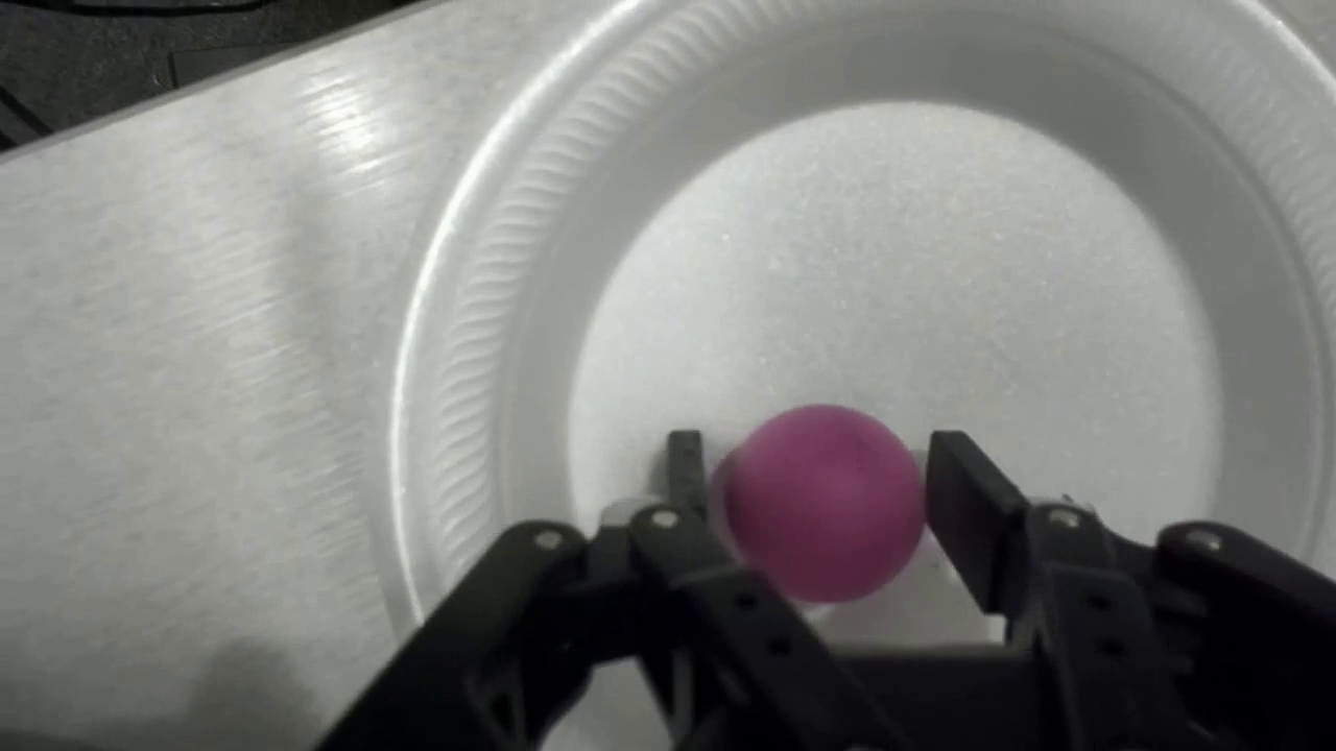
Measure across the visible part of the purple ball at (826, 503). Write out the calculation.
Actual size ≈ 3.9 cm
Edge pixels: (749, 436), (901, 570)
Size in pixels = √((901 − 749)² + (570 − 436)²) = 203 px
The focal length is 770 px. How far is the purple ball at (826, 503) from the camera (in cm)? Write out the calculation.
Distance from the camera = focal length × actual size / size in pixels = 770 × 3.9 / 203 = 14.8 cm
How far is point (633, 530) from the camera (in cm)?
12.3
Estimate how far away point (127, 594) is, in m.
0.162
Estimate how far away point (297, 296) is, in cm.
16.0
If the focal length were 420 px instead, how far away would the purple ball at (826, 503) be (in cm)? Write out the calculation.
Distance from the camera = focal length × actual size / size in pixels = 420 × 3.9 / 203 = 8.1 cm
